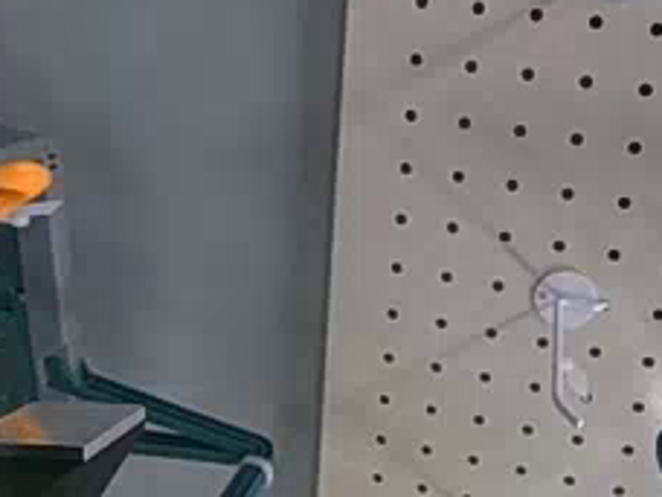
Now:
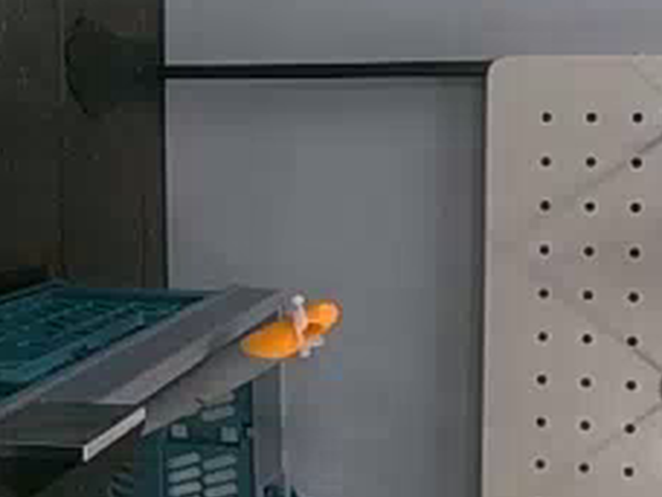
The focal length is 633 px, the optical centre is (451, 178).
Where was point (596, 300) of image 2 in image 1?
[468, 184]
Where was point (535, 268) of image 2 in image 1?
[398, 137]
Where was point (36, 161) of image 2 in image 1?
out of view
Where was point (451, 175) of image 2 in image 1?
[316, 10]
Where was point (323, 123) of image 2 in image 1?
out of view
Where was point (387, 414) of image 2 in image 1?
[238, 282]
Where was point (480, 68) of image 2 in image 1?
out of view
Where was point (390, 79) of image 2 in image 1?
out of view
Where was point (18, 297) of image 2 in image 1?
out of view
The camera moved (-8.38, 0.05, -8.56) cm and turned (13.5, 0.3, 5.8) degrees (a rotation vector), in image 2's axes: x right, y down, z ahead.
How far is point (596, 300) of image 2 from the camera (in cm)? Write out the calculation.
Match in image 1: (468, 184)
Lens distortion: small
Corrected for the turn = (468, 184) rotated by (-13.5, -0.3, -5.8) degrees = (473, 334)
Parallax in x = 473 - 596 = -123 px
Pixels from centre = 473 - 451 = 22 px
Depth = (focal length × move right - pixels from centre × move ahead) / parallax = (633 × (-8.38) - 22 × (-8.56)) / (-123) = (-5304.54 - (-188.32)) / (-123) = -5116.22 / (-123) = 41.6 cm
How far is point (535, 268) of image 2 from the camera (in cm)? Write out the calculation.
Match in image 1: (398, 137)
Lens distortion: small
Corrected for the turn = (398, 137) rotated by (-13.5, -0.3, -5.8) degrees = (398, 293)
Parallax in x = 398 - 535 = -137 px
Pixels from centre = 398 - 451 = -53 px
Depth = (focal length × move right - pixels from centre × move ahead) / parallax = (633 × (-8.38) - (-53) × (-8.56)) / (-137) = (-5304.54 - 453.68) / (-137) = -5758.22 / (-137) = 42.0 cm
